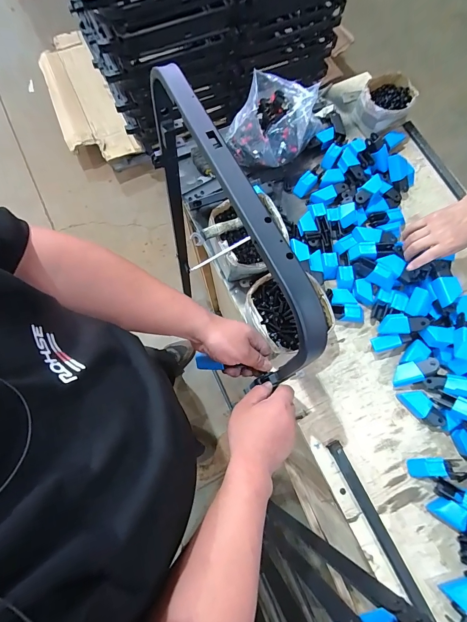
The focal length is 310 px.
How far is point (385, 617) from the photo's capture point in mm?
427

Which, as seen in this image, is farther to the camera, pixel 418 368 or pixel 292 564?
pixel 292 564

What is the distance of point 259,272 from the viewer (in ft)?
2.120

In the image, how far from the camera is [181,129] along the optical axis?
58.5 centimetres

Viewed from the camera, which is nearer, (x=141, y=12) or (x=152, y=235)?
(x=141, y=12)

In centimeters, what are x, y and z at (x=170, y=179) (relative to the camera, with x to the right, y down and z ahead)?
(-14.0, -29.3, 70.0)

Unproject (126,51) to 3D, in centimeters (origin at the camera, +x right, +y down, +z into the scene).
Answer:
(-44.8, -108.4, 131.0)

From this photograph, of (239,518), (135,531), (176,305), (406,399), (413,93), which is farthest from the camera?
(413,93)

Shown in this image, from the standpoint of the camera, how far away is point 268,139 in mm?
719

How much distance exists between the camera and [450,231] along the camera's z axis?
0.569 m

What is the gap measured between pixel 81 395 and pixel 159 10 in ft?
4.995

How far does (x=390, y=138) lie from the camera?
2.512 ft

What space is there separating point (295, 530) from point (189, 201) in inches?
34.84

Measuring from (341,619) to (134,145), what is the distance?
75.37 inches

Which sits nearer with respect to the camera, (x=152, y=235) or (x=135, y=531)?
(x=135, y=531)

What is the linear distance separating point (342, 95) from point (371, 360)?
2.345 feet

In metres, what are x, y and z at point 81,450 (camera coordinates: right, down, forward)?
(-0.118, 0.108, 0.243)

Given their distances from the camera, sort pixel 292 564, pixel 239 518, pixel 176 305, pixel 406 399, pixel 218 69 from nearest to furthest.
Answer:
pixel 239 518
pixel 176 305
pixel 406 399
pixel 292 564
pixel 218 69

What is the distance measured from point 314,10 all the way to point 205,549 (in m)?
1.948

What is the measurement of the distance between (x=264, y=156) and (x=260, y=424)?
592 millimetres

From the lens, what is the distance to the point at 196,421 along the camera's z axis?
4.232ft

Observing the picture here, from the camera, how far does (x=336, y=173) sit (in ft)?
2.454

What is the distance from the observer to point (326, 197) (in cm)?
73.6
